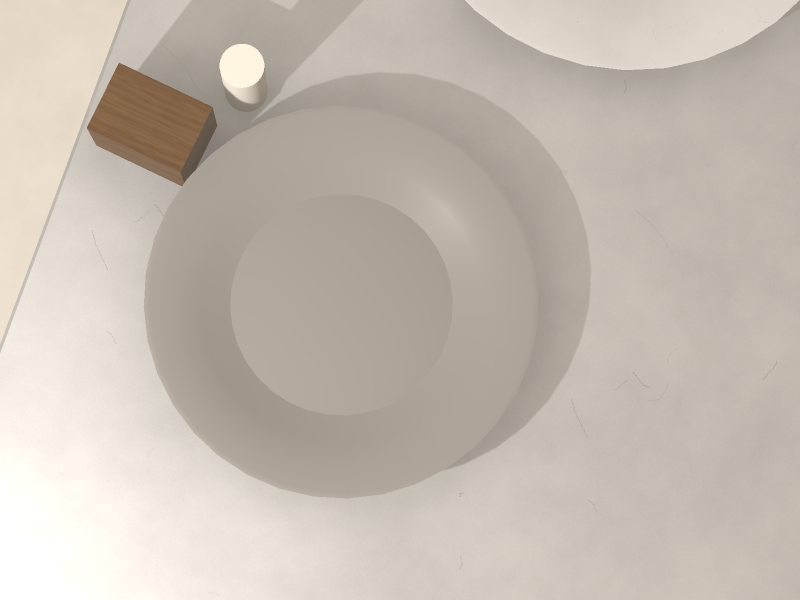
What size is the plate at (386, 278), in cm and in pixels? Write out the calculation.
Physical size ~ 20.7 cm
Endpoints: (165, 389), (517, 214)
Apparent size = sqrt((517 - 165)**2 + (389 - 214)**2) = 393 px
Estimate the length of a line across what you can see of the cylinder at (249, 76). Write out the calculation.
Physical size ~ 2.2 cm
Endpoints: (222, 80), (265, 75)
Apparent size = sqrt((265 - 222)**2 + (80 - 75)**2) = 43 px
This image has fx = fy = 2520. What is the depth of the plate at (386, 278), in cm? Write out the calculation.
Distance from the camera = focal length * physical size / apparent size = 2520 * 20.7 / 393 = 132.7 cm
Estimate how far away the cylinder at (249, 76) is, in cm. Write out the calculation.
Distance from the camera = focal length * physical size / apparent size = 2520 * 2.2 / 43 = 128.9 cm
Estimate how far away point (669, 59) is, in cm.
135.0
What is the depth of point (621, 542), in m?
1.339
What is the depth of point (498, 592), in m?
1.334
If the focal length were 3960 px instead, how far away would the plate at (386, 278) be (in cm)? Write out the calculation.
Distance from the camera = focal length * physical size / apparent size = 3960 * 20.7 / 393 = 208.6 cm
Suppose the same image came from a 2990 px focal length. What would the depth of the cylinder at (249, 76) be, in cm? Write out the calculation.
Distance from the camera = focal length * physical size / apparent size = 2990 * 2.2 / 43 = 153.0 cm
